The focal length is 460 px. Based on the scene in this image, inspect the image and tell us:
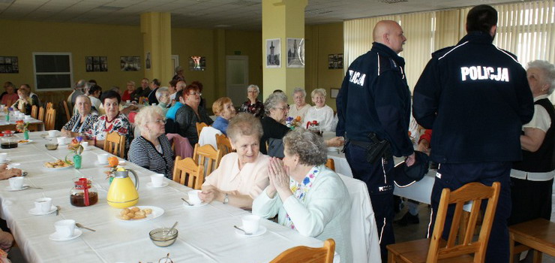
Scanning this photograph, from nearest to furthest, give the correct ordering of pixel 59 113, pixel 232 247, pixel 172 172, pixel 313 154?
pixel 232 247
pixel 313 154
pixel 172 172
pixel 59 113

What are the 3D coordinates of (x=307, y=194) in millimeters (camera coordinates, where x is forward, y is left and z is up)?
(2178, -145, -298)

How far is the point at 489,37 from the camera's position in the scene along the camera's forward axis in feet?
8.57

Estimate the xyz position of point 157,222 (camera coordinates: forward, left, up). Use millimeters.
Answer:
(2184, 575, -435)

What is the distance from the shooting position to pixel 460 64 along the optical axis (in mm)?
2562

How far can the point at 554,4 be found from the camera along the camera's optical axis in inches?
360

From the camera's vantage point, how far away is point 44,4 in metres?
9.71

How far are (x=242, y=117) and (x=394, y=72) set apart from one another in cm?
99

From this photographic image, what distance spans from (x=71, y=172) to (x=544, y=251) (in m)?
3.16

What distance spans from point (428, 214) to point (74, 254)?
12.3 ft

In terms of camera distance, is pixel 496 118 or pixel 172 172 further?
pixel 172 172

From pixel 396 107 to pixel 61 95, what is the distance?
1300 centimetres

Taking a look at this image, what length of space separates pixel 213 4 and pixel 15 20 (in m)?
6.48

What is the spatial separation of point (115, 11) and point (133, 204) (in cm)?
961

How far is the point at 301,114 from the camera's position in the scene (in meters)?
6.82

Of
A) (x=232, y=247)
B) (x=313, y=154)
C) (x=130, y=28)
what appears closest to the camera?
(x=232, y=247)

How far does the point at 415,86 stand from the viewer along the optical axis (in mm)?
2748

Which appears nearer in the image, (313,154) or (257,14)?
(313,154)

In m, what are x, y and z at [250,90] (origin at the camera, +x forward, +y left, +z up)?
(7.56, 0.45, 0.68)

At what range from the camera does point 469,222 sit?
229 centimetres

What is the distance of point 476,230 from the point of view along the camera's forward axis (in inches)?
159

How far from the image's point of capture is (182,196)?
8.72ft

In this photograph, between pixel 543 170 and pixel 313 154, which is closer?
pixel 313 154
